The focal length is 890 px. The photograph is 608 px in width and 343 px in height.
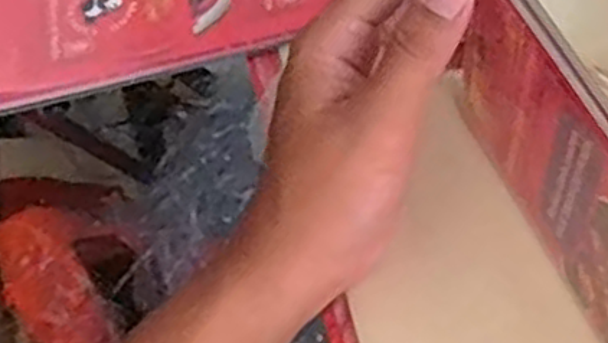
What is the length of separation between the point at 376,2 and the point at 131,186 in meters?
1.05

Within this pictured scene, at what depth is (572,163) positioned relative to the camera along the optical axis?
318mm

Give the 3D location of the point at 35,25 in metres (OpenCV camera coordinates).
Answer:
(-0.134, -0.075, 0.474)

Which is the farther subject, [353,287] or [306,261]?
[353,287]

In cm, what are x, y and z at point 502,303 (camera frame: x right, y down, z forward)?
(8.3, 5.6, 37.2)

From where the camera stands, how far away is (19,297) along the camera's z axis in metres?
1.19

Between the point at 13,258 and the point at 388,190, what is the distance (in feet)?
3.09

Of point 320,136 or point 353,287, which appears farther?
point 353,287

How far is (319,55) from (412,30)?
0.131ft

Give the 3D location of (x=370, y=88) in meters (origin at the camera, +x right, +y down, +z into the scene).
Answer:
(0.025, -0.031, 0.334)

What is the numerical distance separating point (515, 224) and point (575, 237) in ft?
0.15

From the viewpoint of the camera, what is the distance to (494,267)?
0.38m

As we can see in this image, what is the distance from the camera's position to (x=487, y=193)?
38.9 cm

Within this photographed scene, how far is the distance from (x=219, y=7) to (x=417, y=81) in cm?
16.5

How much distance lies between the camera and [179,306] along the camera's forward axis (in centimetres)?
36.1

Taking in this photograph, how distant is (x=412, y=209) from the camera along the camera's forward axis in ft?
1.29

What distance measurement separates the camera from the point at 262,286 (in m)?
0.35

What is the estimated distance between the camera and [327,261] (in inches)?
13.73

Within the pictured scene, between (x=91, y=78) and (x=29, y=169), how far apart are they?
0.90 metres

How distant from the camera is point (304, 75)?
13.72 inches
